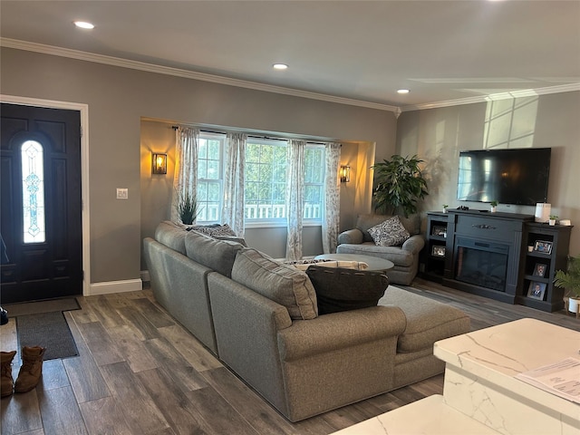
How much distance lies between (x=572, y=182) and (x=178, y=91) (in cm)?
482

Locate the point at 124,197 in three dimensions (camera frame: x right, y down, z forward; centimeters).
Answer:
(-192, -24, 488)

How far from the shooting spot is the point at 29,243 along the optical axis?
174 inches

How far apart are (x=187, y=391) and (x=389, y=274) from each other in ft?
11.8

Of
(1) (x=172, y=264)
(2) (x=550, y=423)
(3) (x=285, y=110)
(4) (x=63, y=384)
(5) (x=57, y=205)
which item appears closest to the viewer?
(2) (x=550, y=423)

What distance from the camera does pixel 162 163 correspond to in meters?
5.39

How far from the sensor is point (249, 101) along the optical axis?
18.4 ft

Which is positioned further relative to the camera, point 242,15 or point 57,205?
point 57,205

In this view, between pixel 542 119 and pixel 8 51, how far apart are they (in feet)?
19.7

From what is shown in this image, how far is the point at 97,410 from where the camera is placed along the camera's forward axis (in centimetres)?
254

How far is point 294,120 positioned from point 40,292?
12.5 ft

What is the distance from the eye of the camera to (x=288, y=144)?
21.2 feet

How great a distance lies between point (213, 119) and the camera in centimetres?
536

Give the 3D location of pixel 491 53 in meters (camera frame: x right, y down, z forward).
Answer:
(1.85, -1.51, 3.87)

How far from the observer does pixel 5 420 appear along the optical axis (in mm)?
2408

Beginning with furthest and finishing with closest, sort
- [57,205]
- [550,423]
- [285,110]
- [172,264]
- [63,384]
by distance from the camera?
[285,110]
[57,205]
[172,264]
[63,384]
[550,423]

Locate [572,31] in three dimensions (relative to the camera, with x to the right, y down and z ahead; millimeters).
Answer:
(2189, -1444, 3262)

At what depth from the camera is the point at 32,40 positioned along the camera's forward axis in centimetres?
407

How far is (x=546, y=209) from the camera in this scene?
16.4 feet

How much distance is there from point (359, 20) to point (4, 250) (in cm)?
367

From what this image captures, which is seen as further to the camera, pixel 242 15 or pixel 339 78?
pixel 339 78

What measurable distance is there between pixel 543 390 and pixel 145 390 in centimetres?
252

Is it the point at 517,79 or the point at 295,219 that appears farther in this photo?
the point at 295,219
